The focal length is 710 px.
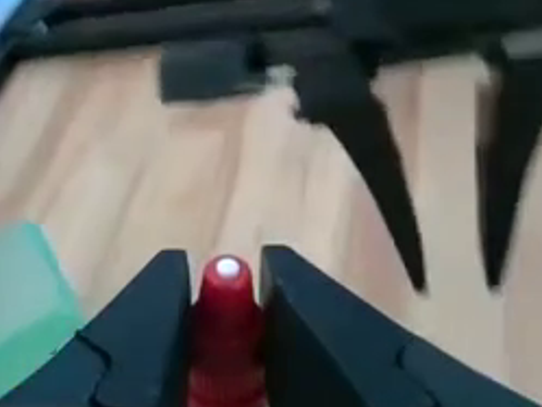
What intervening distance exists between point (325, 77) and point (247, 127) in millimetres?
261

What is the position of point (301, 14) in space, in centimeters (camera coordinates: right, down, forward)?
(2.2, -14.5, 53.9)

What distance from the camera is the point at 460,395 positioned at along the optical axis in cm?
6.6

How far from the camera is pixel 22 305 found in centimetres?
40.4

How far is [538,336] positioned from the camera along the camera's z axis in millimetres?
348

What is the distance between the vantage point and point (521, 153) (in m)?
0.235

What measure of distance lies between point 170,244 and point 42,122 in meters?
0.191

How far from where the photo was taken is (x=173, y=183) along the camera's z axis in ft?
1.539

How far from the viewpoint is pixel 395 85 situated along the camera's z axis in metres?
0.483

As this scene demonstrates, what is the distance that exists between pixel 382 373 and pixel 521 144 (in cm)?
18.1

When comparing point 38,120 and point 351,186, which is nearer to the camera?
point 351,186

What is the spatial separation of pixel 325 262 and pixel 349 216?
0.034 metres

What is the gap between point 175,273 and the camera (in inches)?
3.70

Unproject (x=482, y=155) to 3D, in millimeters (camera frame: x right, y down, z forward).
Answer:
(68, -16, 242)

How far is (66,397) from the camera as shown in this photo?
61 millimetres

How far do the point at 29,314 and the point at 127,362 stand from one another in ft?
1.207

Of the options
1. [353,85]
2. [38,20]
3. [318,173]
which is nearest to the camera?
[353,85]

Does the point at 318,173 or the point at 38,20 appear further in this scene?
the point at 38,20

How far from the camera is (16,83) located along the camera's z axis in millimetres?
595

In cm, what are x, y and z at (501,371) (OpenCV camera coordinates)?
(10.2, 7.5, 34.0)

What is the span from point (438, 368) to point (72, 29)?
58.9 centimetres

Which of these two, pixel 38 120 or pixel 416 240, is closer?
pixel 416 240

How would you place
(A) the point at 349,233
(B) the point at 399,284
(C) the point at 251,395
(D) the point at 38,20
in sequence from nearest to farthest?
(C) the point at 251,395, (B) the point at 399,284, (A) the point at 349,233, (D) the point at 38,20
